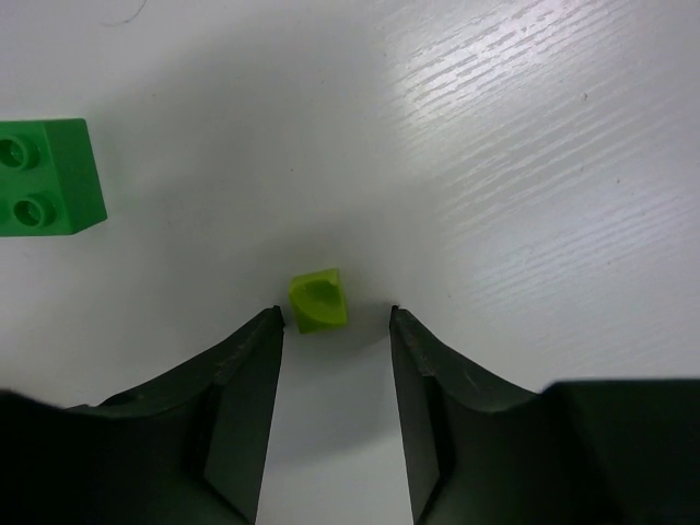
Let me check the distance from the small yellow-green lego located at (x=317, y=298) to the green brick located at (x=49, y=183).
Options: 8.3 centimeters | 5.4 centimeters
8.3 centimeters

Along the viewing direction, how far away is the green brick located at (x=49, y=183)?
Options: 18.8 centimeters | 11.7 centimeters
11.7 centimeters

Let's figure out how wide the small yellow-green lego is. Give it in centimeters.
1.7 centimeters

